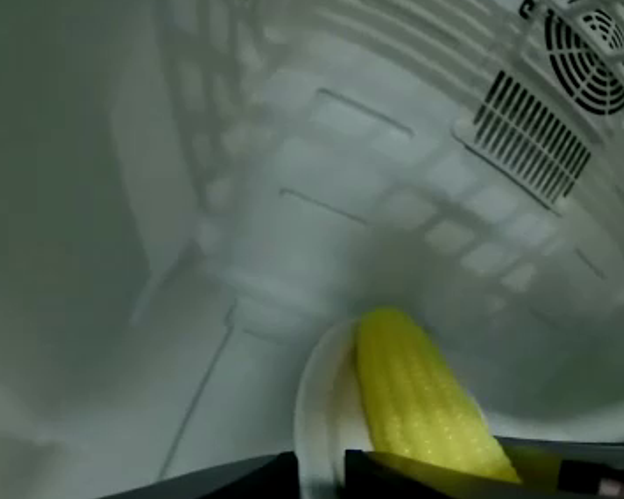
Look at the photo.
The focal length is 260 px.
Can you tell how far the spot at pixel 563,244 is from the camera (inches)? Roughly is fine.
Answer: 6 inches
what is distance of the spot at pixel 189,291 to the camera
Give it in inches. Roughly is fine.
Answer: 6 inches
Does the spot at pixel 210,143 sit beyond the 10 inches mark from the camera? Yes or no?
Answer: no
